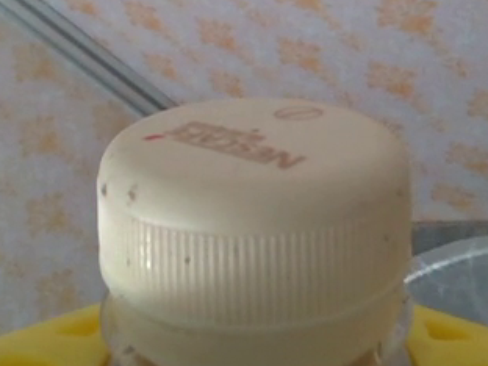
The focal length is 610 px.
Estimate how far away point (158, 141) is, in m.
0.068
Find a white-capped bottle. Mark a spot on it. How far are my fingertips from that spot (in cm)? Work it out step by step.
Where the fingertips would meet: pixel (273, 329), depth ≈ 9.3 cm
White-capped bottle: pixel (255, 215), depth ≈ 5.5 cm
Ahead = object depth - fingertip depth = 5.5 - 9.3 = -3.8 cm
Right of the fingertips ≈ -0.2 cm
Down from the fingertips ≈ -2.5 cm
Distance = √(ahead² + right² + down²) = √((-3.8)² + (-0.2)² + (-2.5)²) = 4.6 cm
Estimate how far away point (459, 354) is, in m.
0.072
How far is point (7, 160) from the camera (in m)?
0.716
